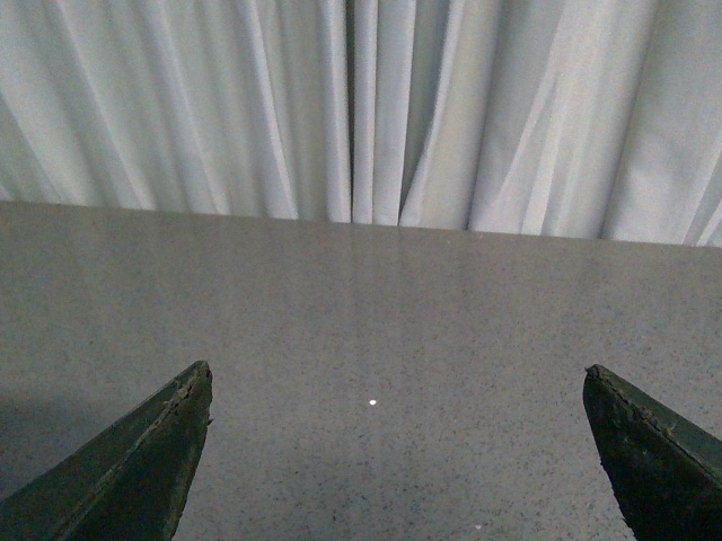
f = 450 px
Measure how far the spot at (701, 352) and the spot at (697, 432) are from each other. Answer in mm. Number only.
449

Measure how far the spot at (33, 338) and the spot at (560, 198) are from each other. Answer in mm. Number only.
666

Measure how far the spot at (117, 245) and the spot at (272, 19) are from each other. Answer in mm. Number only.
389

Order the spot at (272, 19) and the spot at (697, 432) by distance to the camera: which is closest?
spot at (697, 432)

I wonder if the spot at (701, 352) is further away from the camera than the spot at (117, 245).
No

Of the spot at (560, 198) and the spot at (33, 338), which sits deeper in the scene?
spot at (560, 198)

